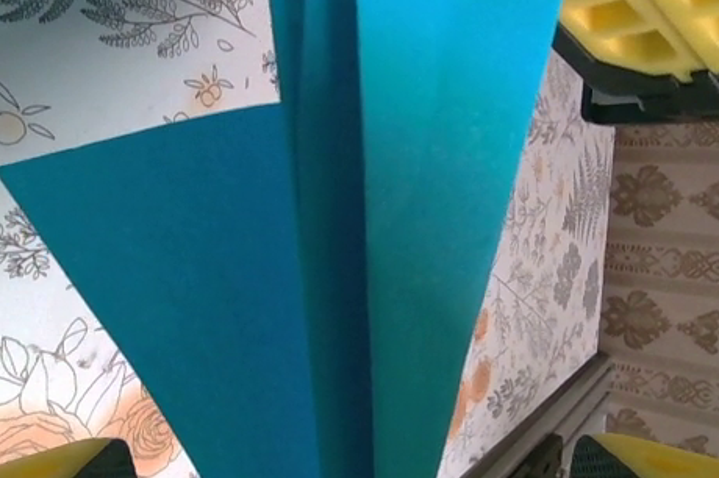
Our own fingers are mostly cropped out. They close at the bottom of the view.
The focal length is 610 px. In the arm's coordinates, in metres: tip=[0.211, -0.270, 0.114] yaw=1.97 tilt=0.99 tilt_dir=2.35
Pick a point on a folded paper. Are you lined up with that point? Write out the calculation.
Folded paper: pixel (413, 100)
Going straight down, the gripper lands at: (20, 352)
Offset right in the image ≈ -0.009 m (measured in the arm's xy plane; from this camera angle, the point appears right of the landing spot)
Offset up in the image ≈ 0.053 m
Image right, in the arm's axes = (cos(yaw), sin(yaw)) = (cos(1.97), sin(1.97)) = (-0.389, 0.921)
Image up, in the arm's axes = (-sin(yaw), cos(yaw)) = (-0.921, -0.389)
Move = offset right × image right + offset up × image up = -0.009 × (-0.389, 0.921) + 0.053 × (-0.921, -0.389) = (-0.045, -0.029) m
Goal = tip + move = (0.211, -0.270) + (-0.045, -0.029) = (0.166, -0.299) m
Distance to move = √((-0.045)² + (-0.029)²) = 0.054 m
Lined up (within 0.02 m)? 0.054 ≥ 0.02, so no
